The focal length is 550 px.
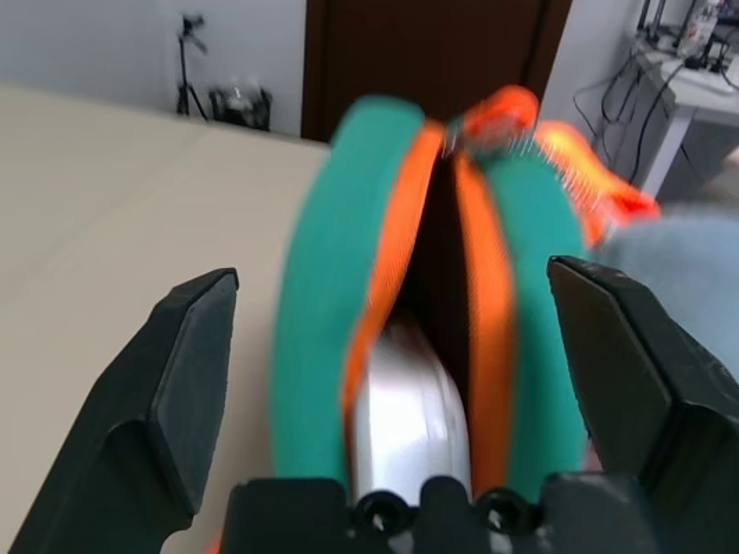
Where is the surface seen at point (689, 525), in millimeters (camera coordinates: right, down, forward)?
(45, 35, 79)

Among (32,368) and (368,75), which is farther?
(368,75)

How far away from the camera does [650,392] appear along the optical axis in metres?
0.083

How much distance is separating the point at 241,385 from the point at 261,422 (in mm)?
37

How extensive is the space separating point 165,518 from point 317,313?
66 mm

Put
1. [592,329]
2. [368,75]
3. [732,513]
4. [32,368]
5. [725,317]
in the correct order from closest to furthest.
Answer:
1. [732,513]
2. [592,329]
3. [725,317]
4. [32,368]
5. [368,75]

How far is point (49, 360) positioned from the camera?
14.75 inches

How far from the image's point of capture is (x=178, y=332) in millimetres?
93

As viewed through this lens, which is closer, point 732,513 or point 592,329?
point 732,513

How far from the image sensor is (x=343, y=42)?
2.203 metres

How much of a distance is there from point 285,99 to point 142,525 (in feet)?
8.026

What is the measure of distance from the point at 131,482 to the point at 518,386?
0.091m

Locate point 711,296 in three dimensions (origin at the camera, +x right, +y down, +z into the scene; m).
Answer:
(0.092, 0.005, 0.151)

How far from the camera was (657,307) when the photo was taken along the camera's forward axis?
9.5cm

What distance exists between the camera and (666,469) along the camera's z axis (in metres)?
0.082

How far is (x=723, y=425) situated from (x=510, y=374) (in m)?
0.064

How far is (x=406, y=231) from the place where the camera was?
152 mm

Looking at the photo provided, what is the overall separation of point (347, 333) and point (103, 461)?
0.249ft

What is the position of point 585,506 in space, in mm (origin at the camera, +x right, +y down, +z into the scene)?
(25, 26, 65)

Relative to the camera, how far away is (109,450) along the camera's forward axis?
7.4 cm

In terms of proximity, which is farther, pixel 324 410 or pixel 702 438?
pixel 324 410

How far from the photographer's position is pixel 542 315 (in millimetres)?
136

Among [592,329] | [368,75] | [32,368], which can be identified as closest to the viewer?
[592,329]
